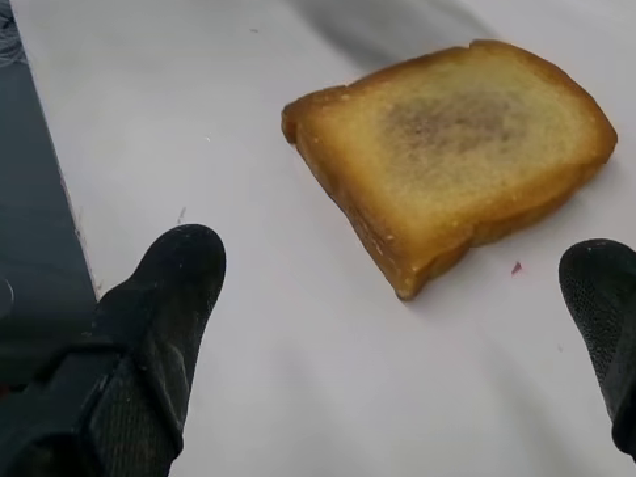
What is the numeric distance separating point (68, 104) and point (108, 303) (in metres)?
0.26

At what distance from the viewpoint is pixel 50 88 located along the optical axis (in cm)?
29.9

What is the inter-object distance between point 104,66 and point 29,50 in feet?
0.18

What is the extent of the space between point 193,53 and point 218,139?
2.91 inches

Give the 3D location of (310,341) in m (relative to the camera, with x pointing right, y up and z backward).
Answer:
(-0.003, -0.041, -0.208)

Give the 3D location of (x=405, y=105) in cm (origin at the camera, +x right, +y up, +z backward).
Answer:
(4.4, 6.6, -25.1)

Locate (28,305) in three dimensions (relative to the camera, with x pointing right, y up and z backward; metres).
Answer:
(-0.214, -0.050, -0.388)

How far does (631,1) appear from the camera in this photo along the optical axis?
321 mm

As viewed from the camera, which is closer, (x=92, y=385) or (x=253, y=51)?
(x=92, y=385)

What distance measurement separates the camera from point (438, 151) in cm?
23.3

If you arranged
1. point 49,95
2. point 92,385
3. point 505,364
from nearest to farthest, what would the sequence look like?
point 92,385
point 505,364
point 49,95

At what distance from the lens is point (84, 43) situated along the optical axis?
1.046 ft

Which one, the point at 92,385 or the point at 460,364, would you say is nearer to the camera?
the point at 92,385

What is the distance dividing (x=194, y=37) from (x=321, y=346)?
0.21 metres

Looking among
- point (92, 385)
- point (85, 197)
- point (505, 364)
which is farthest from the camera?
point (85, 197)

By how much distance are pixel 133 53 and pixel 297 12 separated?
0.342ft

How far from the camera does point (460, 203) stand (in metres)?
0.21

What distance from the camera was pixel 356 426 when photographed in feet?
0.62

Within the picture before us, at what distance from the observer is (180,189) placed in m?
0.25

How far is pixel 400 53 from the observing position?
0.981 feet

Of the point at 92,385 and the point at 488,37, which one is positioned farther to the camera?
the point at 488,37

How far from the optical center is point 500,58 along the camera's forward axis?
269mm

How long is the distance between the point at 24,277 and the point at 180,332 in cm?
38.6
